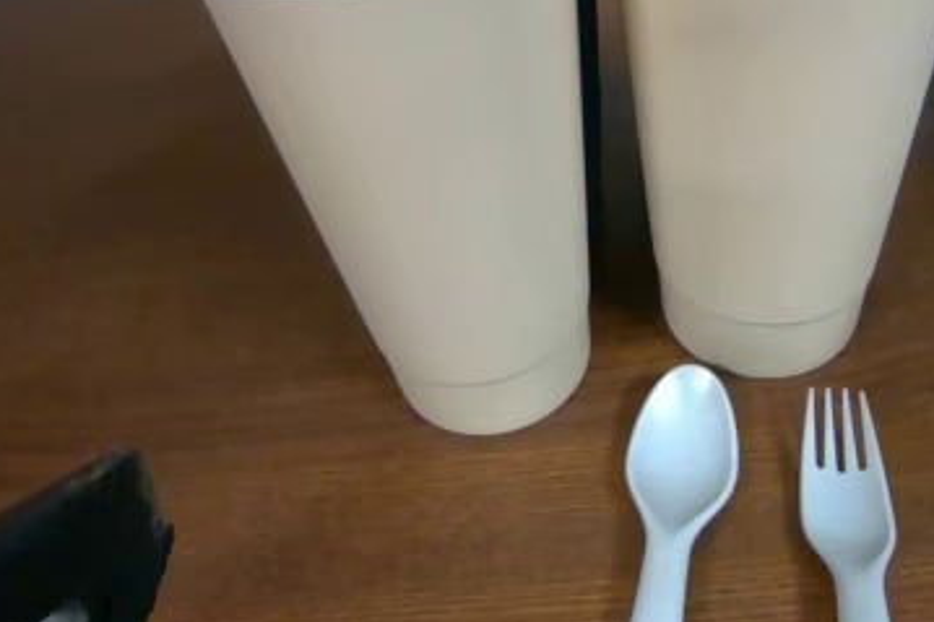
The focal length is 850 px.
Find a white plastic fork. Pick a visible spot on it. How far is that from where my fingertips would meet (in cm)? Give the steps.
Where the fingertips would meet: at (564, 490), depth ~ 9.5 cm
White plastic fork: at (844, 480), depth ~ 24.7 cm
Forward = object depth - fingertip depth = 24.7 - 9.5 = 15.2 cm
Right of the fingertips ~ 8.0 cm
Down from the fingertips ~ 5.1 cm
Straight-line distance = sqrt(forward**2 + right**2 + down**2) = sqrt(15.2**2 + 8.0**2 + 5.1**2) = 17.9 cm
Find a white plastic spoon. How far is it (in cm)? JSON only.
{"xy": [682, 448], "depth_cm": 25.7}
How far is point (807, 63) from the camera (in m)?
0.20
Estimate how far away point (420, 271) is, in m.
0.22
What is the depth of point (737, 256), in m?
0.24
